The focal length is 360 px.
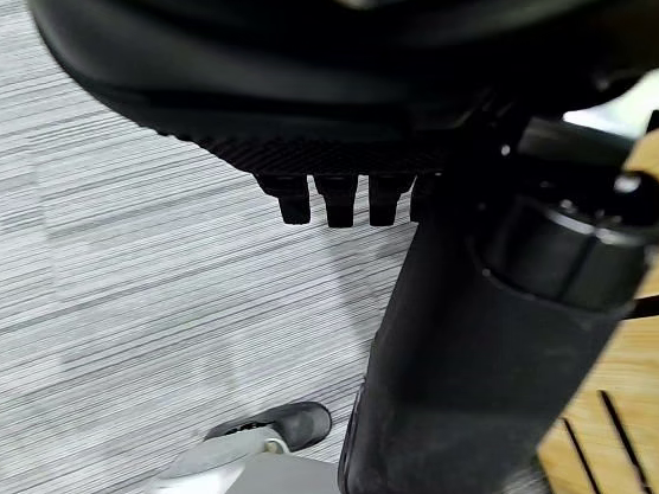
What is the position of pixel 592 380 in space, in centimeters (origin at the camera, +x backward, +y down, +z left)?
(-34.8, 13.9, -27.2)

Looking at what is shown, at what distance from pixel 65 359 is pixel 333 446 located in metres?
0.442

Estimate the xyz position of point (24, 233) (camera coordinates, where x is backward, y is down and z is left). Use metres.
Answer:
(-0.650, -0.020, 0.510)

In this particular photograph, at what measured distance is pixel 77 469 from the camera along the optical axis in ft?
1.796

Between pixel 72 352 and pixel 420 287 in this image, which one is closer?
pixel 420 287

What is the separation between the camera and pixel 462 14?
0.126ft

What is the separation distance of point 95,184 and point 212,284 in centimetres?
28.1

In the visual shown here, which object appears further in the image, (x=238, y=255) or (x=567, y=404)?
(x=238, y=255)

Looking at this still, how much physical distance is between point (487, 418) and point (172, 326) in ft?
2.058

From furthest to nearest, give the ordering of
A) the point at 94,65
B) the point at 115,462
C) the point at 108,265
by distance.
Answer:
1. the point at 108,265
2. the point at 115,462
3. the point at 94,65

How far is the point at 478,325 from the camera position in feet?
0.177

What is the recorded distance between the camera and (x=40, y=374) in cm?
58.2

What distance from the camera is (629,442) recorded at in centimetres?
32.1

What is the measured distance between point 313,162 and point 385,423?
0.059 m

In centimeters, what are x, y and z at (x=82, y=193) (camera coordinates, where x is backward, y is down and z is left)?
(-67.7, -9.1, 43.1)

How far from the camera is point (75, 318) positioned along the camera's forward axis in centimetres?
60.9

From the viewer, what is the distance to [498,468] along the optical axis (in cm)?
6.7

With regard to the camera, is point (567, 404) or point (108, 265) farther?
point (108, 265)

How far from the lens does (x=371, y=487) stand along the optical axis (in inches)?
3.41

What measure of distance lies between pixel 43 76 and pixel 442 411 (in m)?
0.958

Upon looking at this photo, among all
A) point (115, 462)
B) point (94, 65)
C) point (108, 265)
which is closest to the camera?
point (94, 65)

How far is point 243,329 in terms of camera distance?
61.3cm

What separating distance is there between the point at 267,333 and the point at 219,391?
11.5 centimetres
